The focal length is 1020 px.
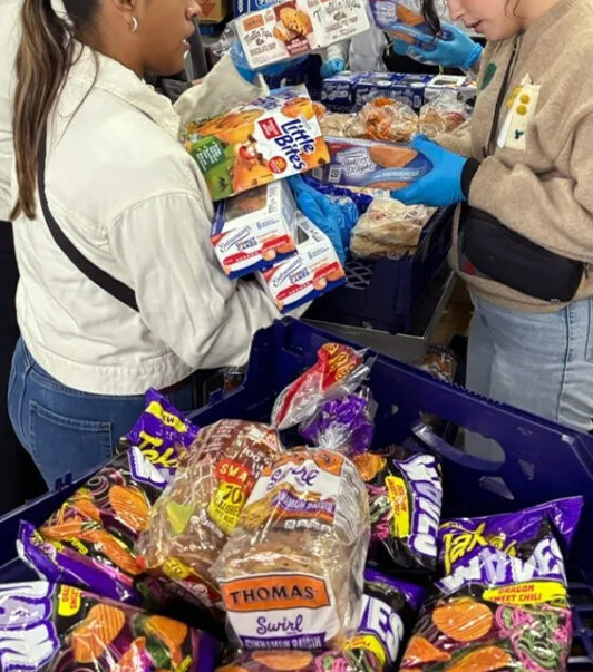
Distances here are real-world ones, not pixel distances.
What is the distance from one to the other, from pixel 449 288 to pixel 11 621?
4.82 ft

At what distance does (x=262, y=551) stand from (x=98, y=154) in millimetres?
606

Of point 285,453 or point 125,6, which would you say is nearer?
point 285,453

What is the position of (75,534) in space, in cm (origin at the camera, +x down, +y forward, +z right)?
(20, 107, -23)

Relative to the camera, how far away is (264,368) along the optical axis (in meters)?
1.42

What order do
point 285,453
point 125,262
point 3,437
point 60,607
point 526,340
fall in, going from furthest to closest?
point 3,437 → point 526,340 → point 125,262 → point 285,453 → point 60,607

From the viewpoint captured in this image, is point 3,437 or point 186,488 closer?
point 186,488

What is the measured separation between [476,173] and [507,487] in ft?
1.89

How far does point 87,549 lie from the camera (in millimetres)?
1051

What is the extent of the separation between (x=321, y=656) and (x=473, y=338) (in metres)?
1.07

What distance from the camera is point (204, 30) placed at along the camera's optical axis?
9.27m

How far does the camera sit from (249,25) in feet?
5.92

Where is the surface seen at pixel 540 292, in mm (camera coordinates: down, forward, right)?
(-68, 1584, 376)

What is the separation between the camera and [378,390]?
1365mm

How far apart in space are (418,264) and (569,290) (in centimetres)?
37

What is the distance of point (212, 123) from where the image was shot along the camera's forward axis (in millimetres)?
1464

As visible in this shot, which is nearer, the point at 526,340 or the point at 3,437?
the point at 526,340

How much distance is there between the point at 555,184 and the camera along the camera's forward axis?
151 centimetres

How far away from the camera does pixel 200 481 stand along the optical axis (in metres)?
1.09

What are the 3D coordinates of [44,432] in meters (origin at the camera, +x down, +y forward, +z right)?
(0.15, 1.62, -0.40)

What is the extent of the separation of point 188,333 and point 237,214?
0.17 meters

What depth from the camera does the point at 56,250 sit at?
56.2 inches

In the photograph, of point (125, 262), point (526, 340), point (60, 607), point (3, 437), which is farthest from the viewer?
point (3, 437)
